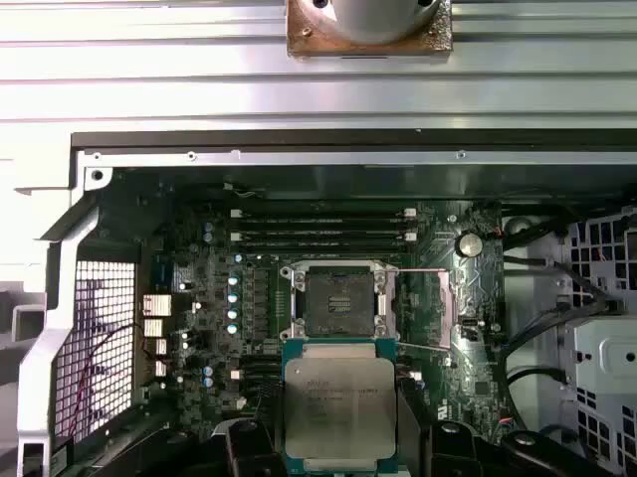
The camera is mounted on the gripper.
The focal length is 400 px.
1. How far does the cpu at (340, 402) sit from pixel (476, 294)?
About 23.1 centimeters.
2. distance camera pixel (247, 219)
About 34.5 centimeters.
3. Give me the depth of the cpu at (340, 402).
About 15.1 centimeters.
